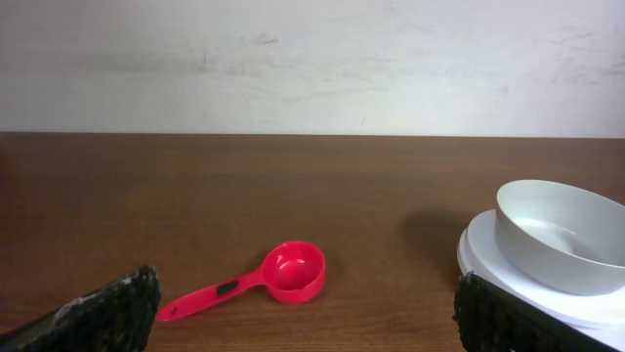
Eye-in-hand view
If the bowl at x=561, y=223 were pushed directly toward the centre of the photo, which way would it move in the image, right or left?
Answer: Left.
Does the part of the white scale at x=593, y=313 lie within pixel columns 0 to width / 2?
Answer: No.
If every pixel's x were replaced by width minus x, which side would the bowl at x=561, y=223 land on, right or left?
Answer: Left.
